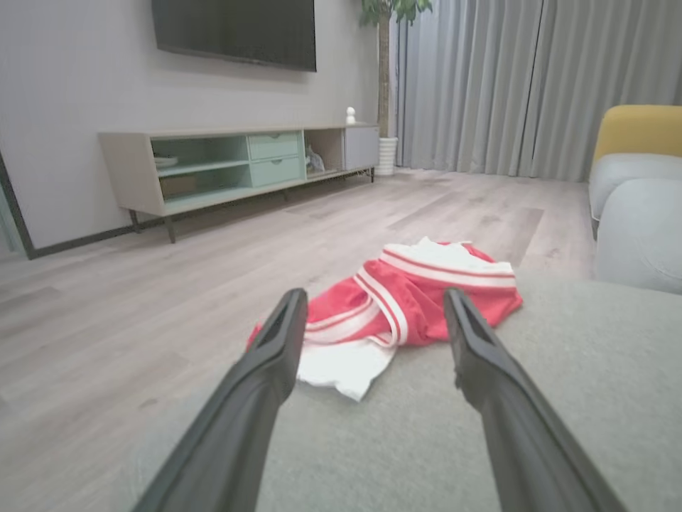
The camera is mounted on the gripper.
### Work out how far the point at (422, 108) is from the point at (84, 24). Use metres. Number only.
2.97

### How far is the point at (422, 108) from me, looking through this camera? Use metres. Number only.
3.72

### Which is the more distant of the point at (30, 235) and the point at (332, 427)?
point at (30, 235)

### What is the distance between the camera and the point at (432, 173)? Use metres. Number only.
3.54

